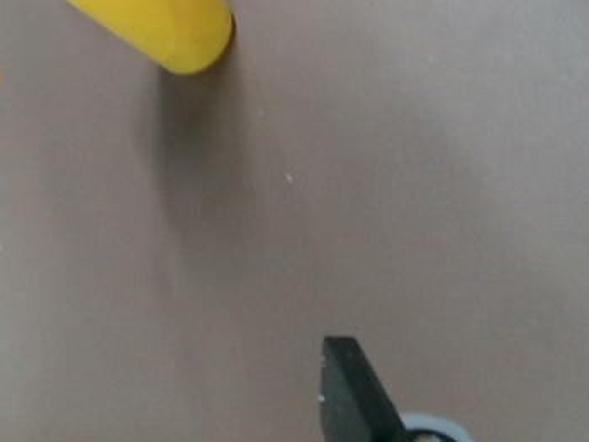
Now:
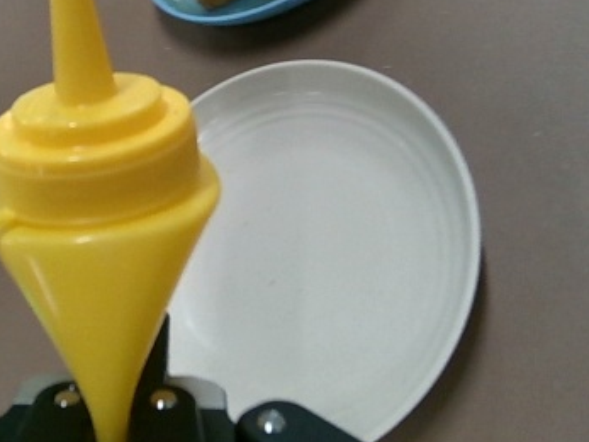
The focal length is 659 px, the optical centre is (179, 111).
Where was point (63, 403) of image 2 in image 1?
on the gripper
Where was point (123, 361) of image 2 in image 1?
moved
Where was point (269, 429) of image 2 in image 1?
on the gripper
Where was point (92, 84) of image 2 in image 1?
moved
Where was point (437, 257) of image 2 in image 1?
out of view
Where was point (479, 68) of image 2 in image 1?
out of view
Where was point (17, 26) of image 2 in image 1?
out of view
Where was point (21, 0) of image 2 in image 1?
out of view
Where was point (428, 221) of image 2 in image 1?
out of view
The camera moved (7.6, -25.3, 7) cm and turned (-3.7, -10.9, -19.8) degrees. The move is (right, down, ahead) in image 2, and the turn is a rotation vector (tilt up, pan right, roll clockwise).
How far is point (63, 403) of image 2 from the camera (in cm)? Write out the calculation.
Match in image 1: it moves with the camera, so can't triangulate
Estimated depth ≈ 11.5 cm
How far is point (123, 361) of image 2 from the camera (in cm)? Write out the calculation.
Match in image 1: it moved, so can't triangulate
Estimated depth ≈ 11.4 cm
